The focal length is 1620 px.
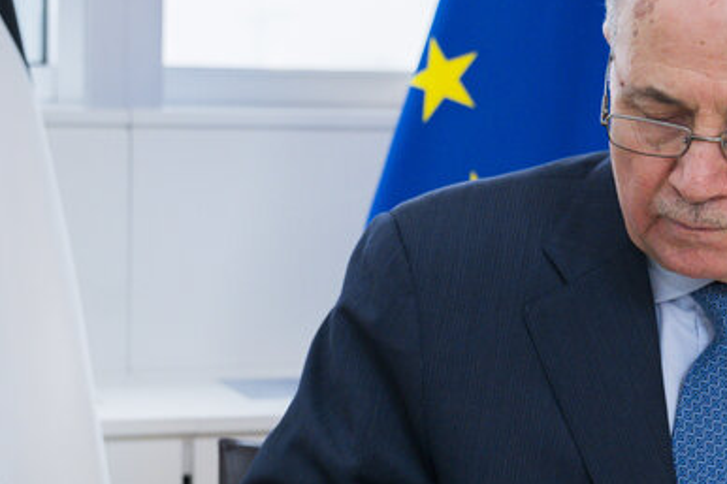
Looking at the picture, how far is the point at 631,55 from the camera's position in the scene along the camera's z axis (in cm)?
149

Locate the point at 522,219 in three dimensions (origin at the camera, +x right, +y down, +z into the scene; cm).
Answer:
(17, -2, 173)

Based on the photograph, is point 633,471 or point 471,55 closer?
point 633,471

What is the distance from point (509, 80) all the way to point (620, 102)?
4.09ft

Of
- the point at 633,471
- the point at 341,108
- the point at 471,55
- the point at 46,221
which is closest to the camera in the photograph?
the point at 633,471

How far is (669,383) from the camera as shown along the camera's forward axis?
161 cm

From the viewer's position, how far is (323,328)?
1.65 m

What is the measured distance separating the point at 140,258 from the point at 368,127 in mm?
520

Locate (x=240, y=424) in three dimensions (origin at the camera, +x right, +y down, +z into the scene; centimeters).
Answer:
(-21, 31, 276)

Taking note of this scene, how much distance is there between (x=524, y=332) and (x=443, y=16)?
123 centimetres

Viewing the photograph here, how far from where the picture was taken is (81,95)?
10.5ft

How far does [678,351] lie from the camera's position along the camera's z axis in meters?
1.63

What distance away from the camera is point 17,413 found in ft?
7.40

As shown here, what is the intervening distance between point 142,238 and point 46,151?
79 cm

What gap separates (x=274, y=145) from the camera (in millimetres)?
3160

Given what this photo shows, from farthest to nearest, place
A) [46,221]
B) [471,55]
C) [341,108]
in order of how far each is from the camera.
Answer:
[341,108] > [471,55] > [46,221]

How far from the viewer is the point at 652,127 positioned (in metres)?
1.51

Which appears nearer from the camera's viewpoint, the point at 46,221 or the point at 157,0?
the point at 46,221

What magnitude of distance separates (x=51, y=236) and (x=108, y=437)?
1.74 ft

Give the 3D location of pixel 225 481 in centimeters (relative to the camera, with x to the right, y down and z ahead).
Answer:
(-16, 28, 192)

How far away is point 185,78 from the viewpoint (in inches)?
129

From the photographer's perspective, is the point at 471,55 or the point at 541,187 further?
the point at 471,55

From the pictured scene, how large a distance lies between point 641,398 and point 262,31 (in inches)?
75.4
